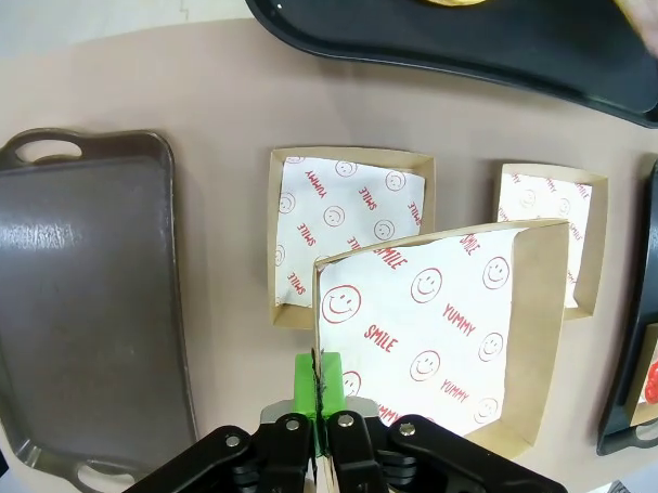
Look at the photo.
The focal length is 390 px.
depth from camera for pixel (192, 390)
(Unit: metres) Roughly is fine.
0.36 metres
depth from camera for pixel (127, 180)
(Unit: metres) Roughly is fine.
0.32 metres
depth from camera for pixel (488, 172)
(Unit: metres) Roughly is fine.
0.33 metres
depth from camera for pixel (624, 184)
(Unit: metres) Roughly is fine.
0.34 metres
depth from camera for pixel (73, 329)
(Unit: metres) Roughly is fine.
0.34 metres
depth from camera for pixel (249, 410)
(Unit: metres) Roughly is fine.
0.36 metres
